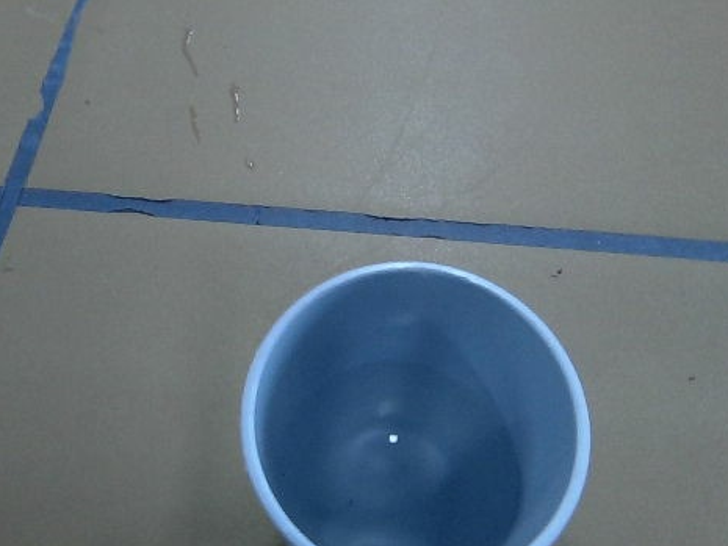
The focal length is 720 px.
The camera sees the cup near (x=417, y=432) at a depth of 25 centimeters.
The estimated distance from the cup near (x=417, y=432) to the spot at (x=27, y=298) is 17 centimeters.
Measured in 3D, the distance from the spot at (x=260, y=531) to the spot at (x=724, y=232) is 23 centimeters.
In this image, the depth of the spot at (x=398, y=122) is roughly 35 centimeters.
